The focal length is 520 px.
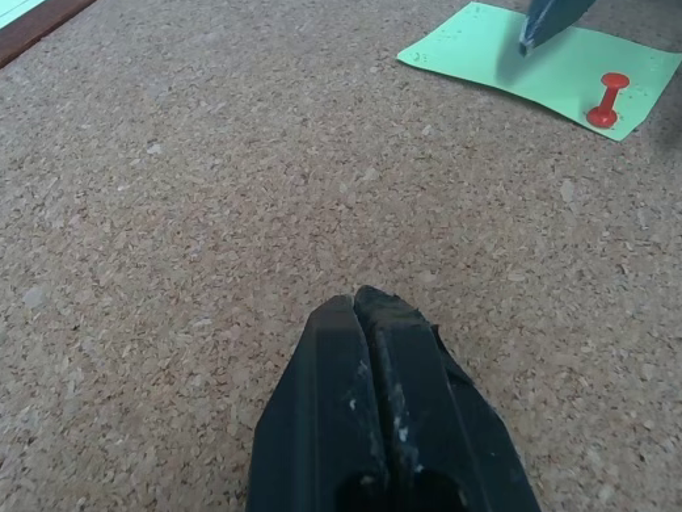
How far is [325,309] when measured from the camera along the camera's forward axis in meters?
0.095

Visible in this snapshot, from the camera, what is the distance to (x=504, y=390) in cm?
9.7

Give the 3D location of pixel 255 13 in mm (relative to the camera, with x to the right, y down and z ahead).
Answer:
(-33, -93, 197)

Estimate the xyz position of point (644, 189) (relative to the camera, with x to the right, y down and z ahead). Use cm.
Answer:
(7.5, -1.6, 13.1)

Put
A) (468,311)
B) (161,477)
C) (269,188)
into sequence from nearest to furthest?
(161,477) → (468,311) → (269,188)

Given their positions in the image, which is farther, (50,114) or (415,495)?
(50,114)

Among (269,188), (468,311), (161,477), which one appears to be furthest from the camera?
(269,188)

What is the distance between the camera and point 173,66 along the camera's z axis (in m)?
0.174

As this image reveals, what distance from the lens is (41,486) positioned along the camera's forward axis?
86 millimetres

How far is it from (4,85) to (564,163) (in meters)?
0.179

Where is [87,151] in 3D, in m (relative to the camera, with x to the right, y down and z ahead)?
(-0.073, -0.030, 0.145)

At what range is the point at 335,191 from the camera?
13.2 centimetres

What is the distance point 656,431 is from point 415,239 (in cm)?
5.9

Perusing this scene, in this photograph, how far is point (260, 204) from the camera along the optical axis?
0.426 feet

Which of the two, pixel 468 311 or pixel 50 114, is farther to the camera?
pixel 50 114

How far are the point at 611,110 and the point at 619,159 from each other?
2.1cm

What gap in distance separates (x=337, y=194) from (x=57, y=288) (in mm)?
70

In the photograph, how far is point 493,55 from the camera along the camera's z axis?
17.3 centimetres

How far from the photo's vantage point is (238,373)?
0.100 meters

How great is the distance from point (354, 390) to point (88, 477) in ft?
0.181

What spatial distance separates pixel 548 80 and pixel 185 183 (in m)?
0.114

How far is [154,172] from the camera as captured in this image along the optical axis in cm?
13.8

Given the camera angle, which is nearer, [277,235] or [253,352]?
[253,352]
